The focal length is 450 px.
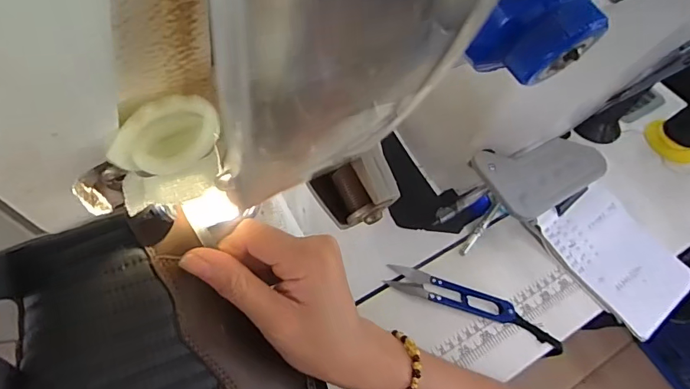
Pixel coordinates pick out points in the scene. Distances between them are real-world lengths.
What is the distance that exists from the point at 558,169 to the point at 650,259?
17.5cm

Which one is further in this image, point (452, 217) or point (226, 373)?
point (452, 217)

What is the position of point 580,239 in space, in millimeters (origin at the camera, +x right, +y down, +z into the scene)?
(242, 45, 491)

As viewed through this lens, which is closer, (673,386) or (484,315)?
(484,315)

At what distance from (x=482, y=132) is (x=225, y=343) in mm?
287

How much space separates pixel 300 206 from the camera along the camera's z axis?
445 mm

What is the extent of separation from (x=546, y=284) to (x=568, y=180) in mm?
118

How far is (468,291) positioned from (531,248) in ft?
0.31

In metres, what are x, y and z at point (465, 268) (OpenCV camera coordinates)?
(0.117, 0.071, 0.460)

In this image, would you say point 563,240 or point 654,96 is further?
point 654,96

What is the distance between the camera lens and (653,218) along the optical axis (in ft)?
1.95

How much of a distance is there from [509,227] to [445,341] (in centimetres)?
14.4

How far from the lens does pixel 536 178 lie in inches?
16.04

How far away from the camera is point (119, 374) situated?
0.653ft

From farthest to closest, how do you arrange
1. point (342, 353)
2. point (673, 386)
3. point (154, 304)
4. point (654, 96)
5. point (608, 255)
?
1. point (673, 386)
2. point (654, 96)
3. point (608, 255)
4. point (342, 353)
5. point (154, 304)

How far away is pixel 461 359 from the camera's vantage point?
417 millimetres

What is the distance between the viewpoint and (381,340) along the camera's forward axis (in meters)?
0.28

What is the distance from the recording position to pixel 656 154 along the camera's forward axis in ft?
1.99

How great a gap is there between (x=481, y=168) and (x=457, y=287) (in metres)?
0.12

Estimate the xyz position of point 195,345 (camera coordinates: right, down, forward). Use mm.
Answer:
(-76, 76, 225)

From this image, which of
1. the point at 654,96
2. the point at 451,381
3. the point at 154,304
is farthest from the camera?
the point at 654,96

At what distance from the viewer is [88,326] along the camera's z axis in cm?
20.4

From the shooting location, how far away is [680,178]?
0.59 meters
